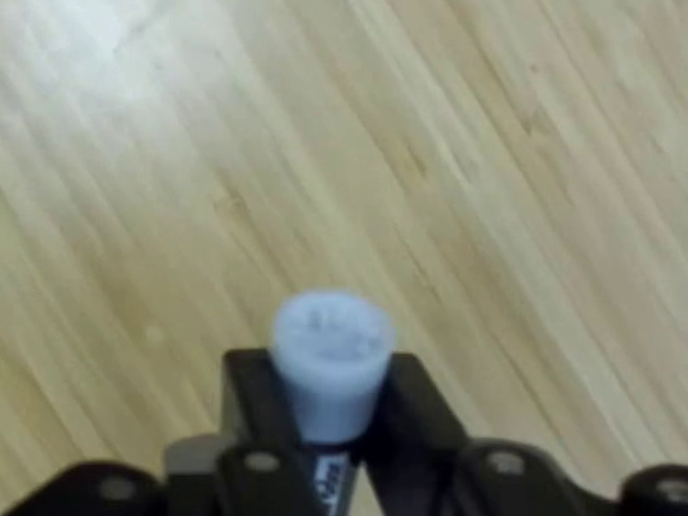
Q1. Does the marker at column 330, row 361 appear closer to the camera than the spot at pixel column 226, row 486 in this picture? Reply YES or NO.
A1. NO

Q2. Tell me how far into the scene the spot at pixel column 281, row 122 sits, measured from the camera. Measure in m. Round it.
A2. 0.29 m

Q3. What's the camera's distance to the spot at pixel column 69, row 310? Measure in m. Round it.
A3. 0.28 m

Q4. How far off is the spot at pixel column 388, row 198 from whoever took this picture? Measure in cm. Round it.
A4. 29 cm

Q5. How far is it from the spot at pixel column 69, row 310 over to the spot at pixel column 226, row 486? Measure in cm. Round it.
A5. 17 cm

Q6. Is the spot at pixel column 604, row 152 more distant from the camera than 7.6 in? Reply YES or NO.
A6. YES

